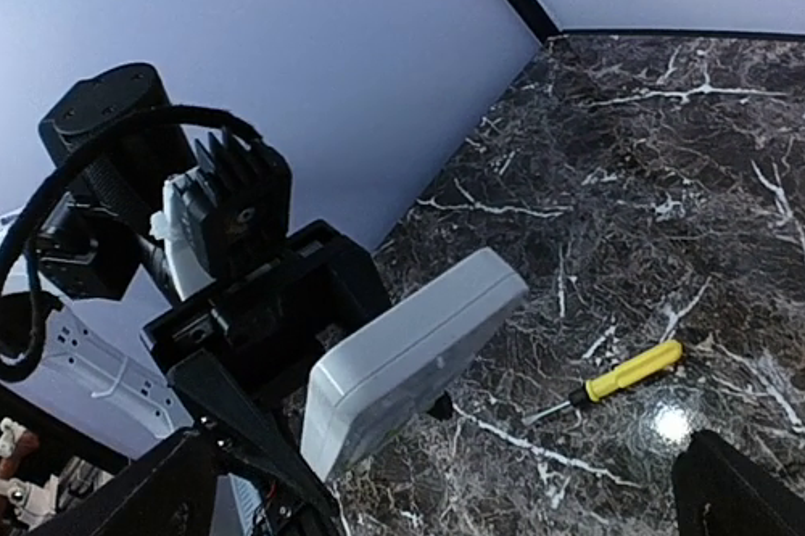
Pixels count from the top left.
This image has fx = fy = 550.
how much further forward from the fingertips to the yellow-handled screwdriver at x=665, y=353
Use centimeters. 23
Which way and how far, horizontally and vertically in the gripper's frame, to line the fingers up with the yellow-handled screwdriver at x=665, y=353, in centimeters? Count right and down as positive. 17, 19
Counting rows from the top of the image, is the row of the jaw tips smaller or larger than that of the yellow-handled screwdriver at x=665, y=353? larger
